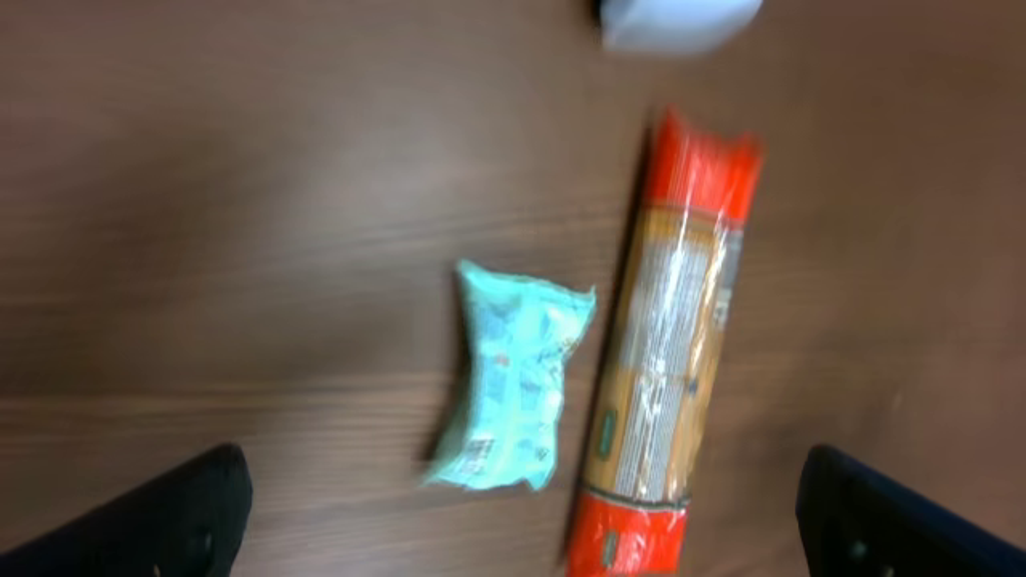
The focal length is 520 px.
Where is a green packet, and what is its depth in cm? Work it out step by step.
Pixel: (529, 318)
Edge pixels: (494, 486), (528, 277)
Apparent size = √((528 − 494)² + (486 − 277)²) = 212 px
Physical size ≈ 12.5 cm
Distance from the camera = focal length × physical size / apparent size = 520 × 12.5 / 212 = 30.7 cm
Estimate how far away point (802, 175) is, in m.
0.41
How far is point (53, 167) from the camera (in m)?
0.23
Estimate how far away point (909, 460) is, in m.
0.50
